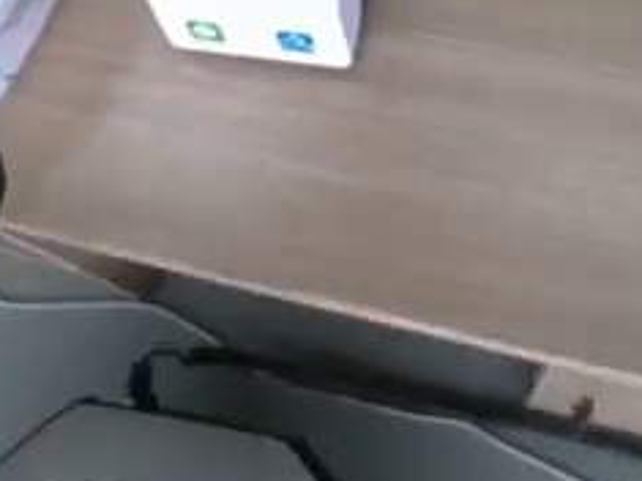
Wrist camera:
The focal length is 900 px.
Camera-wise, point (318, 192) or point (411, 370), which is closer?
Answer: That would be point (318, 192).
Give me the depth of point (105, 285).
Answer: The depth is 1202 mm.
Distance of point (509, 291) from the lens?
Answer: Somewhere near 397 mm.
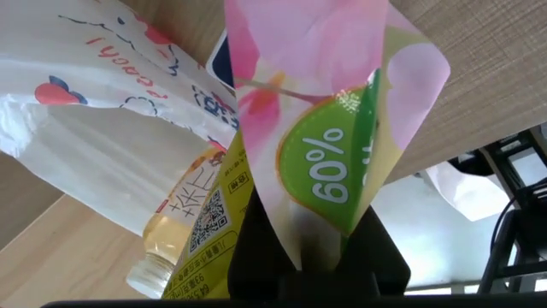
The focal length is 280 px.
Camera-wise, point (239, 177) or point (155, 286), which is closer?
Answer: That would be point (239, 177).
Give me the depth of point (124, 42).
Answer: The depth is 215 mm.
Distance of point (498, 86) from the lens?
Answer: Somewhere near 194 mm.
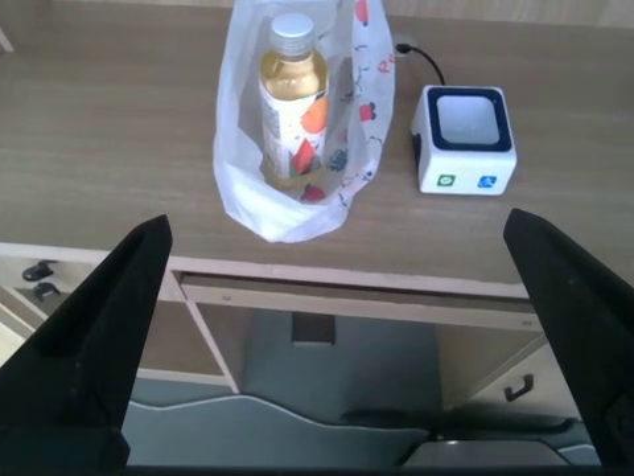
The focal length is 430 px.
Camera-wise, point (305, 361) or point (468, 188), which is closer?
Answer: That would be point (468, 188).
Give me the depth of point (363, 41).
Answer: The depth is 518 mm.
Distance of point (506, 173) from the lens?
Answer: Somewhere near 488 mm.
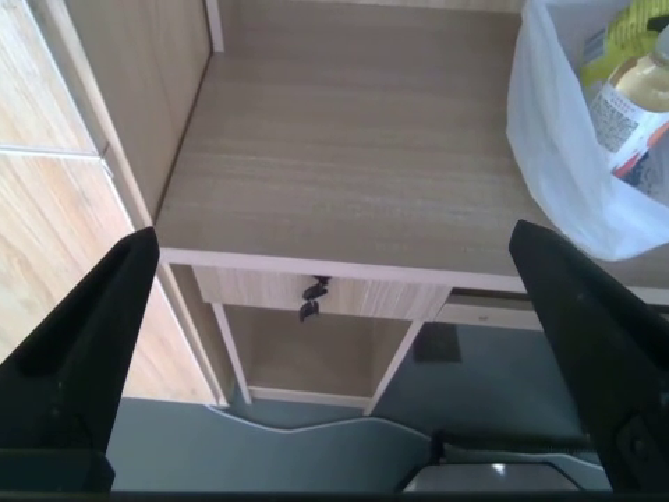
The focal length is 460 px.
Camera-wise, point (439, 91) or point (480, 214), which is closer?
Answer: That would be point (480, 214).
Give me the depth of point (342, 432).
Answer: The depth is 1059 mm.
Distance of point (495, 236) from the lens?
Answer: Somewhere near 496 mm.
